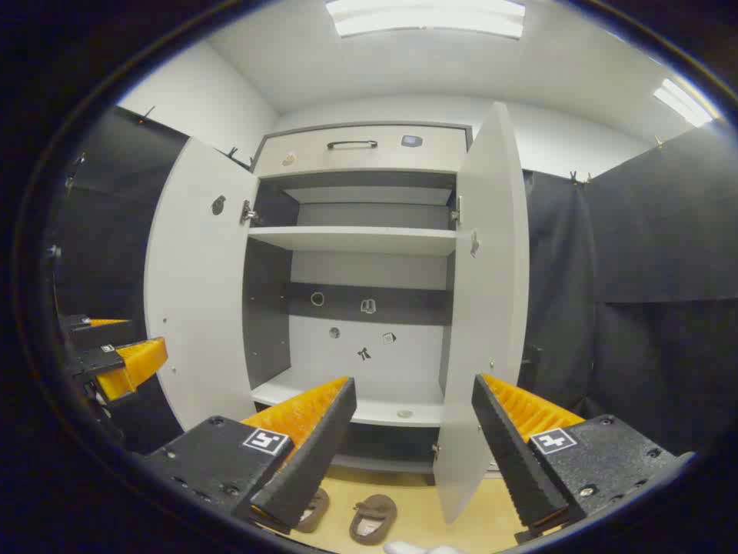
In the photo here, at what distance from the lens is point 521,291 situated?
185mm

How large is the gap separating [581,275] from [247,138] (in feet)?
7.66

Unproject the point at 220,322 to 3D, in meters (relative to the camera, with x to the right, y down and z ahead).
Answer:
(-0.307, 0.098, 0.426)

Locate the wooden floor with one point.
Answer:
(417, 515)

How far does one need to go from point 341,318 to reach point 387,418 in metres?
0.38

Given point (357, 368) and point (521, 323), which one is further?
point (357, 368)

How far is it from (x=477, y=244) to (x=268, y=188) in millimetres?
536

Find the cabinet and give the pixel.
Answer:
(363, 292)

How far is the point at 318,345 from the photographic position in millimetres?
757

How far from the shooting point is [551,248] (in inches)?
35.32

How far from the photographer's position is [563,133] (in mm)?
944

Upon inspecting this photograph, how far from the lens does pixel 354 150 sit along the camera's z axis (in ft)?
1.66

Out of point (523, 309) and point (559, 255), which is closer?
point (523, 309)

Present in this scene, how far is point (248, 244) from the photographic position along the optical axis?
1.764 ft

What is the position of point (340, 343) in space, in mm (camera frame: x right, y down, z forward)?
(-96, 235, 748)

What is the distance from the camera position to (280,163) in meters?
0.52

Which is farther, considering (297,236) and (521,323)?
(297,236)

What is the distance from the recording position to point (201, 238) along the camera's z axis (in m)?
0.37

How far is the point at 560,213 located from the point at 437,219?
0.74 m
